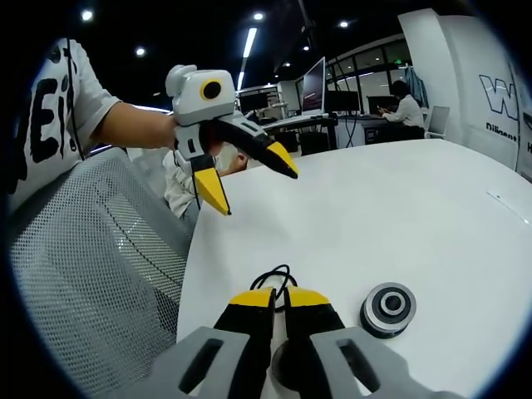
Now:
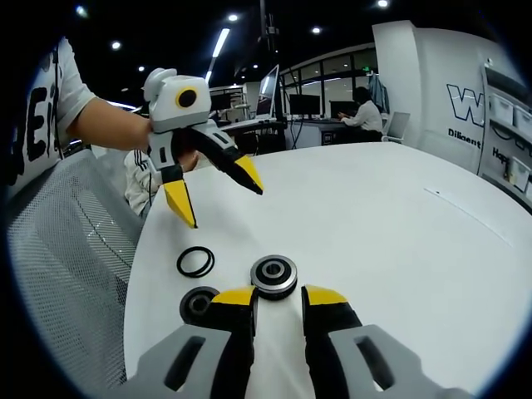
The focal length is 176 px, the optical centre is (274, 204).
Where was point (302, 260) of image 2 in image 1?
[407, 284]
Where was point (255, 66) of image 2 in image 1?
[288, 65]
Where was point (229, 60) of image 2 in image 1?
[262, 59]
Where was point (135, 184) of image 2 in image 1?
[175, 185]
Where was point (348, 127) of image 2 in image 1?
[390, 123]
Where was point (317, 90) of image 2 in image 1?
[354, 85]
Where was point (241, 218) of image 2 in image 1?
[323, 230]
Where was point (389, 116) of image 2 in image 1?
[429, 111]
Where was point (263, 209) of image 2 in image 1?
[347, 219]
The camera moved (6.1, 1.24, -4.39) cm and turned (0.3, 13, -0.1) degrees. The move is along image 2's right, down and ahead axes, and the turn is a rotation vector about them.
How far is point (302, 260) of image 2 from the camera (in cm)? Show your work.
Match in image 1: (407, 284)
Lens distortion: too large to triangulate
Depth ≈ 17.8 cm
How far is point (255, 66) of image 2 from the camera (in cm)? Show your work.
Match in image 1: (288, 65)
Lens distortion: too large to triangulate
Depth ≈ 368.1 cm
